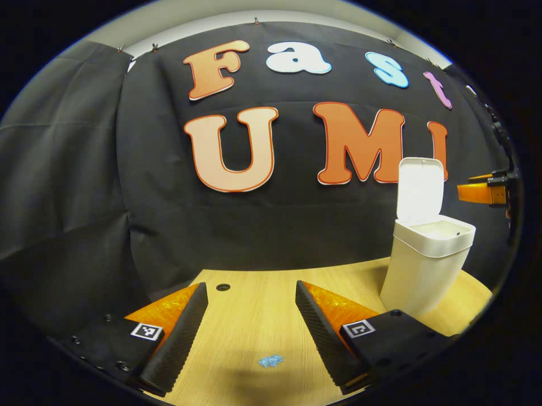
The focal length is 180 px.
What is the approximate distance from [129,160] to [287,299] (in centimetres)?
75.5

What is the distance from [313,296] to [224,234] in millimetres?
529

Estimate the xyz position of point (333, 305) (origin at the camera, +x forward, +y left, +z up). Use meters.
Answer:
(0.101, -0.046, -0.079)

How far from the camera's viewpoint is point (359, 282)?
1.587 ft

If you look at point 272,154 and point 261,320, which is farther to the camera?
point 272,154

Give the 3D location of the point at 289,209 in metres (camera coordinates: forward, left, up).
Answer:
(0.584, -0.060, -0.024)

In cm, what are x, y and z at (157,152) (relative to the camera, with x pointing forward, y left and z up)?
(54.4, 40.8, 21.5)

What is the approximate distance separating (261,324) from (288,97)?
29.76 inches

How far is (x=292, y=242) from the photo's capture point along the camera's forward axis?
0.61 metres

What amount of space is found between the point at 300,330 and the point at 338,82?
84.8cm

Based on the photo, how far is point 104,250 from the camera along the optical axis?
376 mm

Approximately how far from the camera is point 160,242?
0.56m

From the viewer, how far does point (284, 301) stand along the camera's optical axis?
44.3cm

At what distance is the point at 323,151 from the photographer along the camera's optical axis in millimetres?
538

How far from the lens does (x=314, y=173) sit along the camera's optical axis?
556 mm

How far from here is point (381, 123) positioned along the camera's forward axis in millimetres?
467

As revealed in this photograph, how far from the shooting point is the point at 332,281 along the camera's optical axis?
1.700ft

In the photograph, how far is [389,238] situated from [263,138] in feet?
1.96

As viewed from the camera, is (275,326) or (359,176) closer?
(275,326)

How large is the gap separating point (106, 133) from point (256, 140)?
57.3 cm

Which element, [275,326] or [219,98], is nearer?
[275,326]
